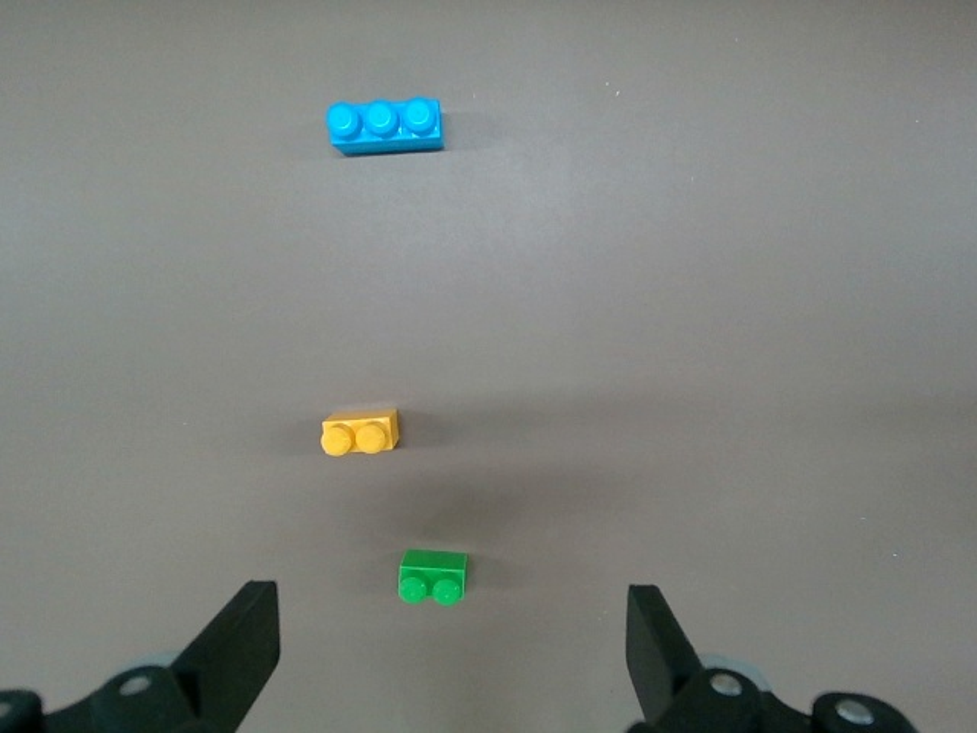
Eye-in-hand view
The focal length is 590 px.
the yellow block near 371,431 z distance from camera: 54 cm
